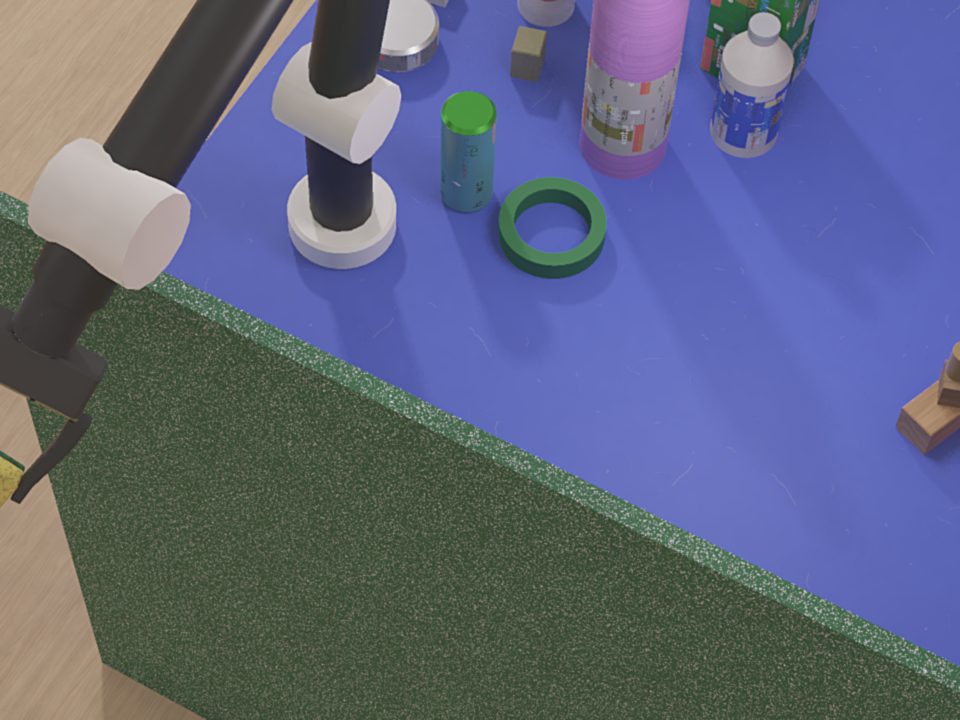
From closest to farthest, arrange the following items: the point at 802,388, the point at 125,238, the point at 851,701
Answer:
the point at 125,238
the point at 851,701
the point at 802,388

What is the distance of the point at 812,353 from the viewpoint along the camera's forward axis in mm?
2190

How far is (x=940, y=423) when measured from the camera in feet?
6.920

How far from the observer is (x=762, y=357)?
2.187m

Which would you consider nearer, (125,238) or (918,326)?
(125,238)

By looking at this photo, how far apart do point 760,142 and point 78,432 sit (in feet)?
2.722

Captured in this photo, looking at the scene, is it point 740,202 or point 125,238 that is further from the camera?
point 740,202

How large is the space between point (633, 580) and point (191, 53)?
1.797 feet

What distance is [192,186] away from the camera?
227.5 cm

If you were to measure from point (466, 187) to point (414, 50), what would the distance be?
0.617 ft

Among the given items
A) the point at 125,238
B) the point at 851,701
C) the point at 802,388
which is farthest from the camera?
the point at 802,388

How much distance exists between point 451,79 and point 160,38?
1.001 meters

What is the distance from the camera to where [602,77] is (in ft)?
7.132

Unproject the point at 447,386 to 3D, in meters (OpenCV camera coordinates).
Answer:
(-0.031, 0.025, 2.162)

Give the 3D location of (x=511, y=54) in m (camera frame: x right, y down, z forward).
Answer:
(0.032, -0.309, 2.323)

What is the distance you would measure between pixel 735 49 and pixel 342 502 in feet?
1.948

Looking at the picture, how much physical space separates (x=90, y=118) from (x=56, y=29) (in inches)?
6.63

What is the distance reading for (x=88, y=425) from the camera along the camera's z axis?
5.839 feet

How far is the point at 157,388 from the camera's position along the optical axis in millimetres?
2036

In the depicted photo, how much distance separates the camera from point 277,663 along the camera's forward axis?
243.3 cm

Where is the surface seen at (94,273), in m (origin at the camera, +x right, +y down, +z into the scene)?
(-0.282, -0.063, 1.676)

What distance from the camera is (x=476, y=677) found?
217.9cm

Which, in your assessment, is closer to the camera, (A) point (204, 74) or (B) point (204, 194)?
(A) point (204, 74)
